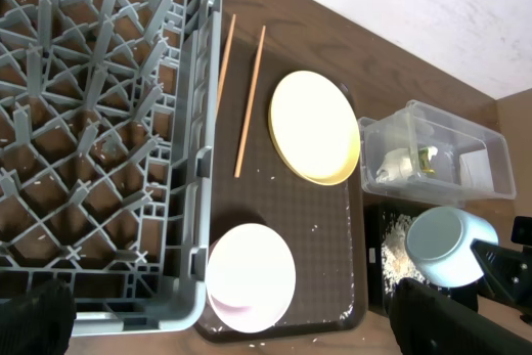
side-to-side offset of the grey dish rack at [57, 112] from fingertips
Measured sideways from the fingers, the position of the grey dish rack at [57, 112] is 7.0 inches to the left.
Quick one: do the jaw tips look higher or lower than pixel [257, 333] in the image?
In the image, the jaw tips appear higher than pixel [257, 333].
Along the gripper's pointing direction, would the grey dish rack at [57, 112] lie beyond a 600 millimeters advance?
no
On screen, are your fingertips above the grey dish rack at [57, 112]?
No.
